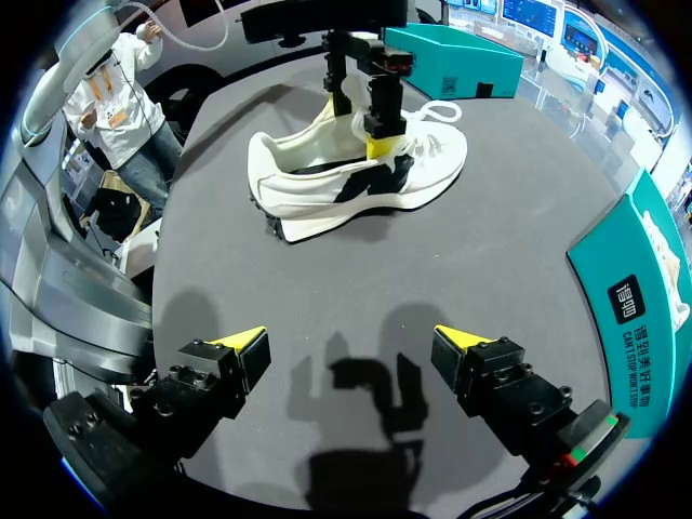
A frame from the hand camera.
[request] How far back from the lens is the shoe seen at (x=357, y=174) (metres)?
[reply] 0.222 m
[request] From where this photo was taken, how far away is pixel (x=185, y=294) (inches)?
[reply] 10.3 in
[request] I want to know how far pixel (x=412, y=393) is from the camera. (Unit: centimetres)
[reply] 18.4 cm
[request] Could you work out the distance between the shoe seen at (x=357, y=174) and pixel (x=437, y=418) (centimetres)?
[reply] 25.9 cm
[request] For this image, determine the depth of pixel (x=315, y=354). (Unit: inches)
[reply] 8.4 in
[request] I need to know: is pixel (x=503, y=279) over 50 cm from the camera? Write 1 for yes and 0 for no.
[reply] 0
